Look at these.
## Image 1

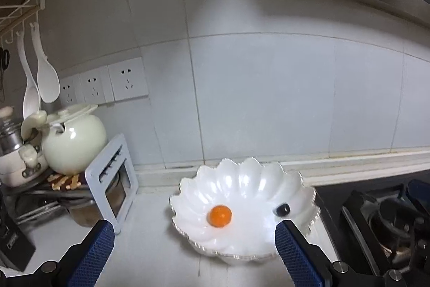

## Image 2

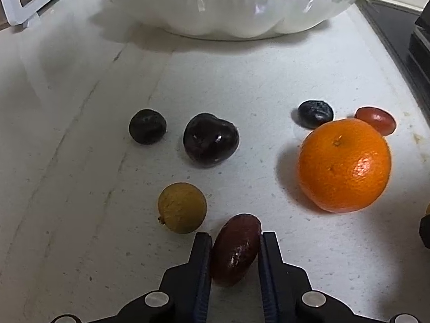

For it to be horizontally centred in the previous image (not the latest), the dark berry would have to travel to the left.
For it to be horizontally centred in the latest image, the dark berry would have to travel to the right.
